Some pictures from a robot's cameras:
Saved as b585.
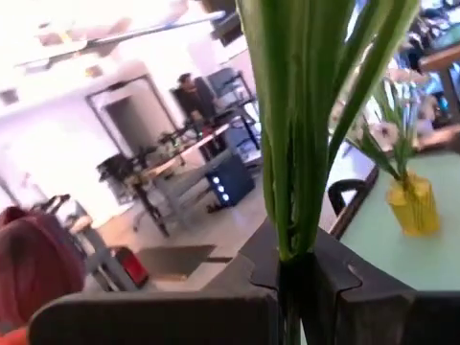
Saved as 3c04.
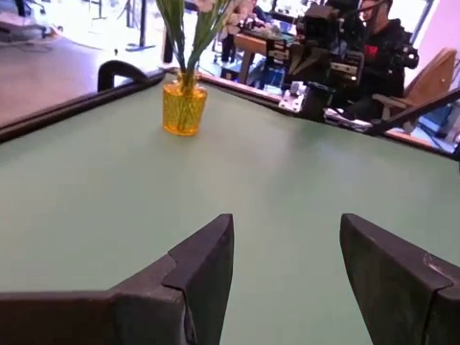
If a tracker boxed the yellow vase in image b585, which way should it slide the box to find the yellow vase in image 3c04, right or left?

Left.

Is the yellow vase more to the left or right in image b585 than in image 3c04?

Right.

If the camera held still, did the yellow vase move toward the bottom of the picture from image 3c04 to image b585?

Yes.

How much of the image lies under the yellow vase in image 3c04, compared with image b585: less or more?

More.

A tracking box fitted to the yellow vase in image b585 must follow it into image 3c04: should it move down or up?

Up.

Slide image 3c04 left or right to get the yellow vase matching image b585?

Right.

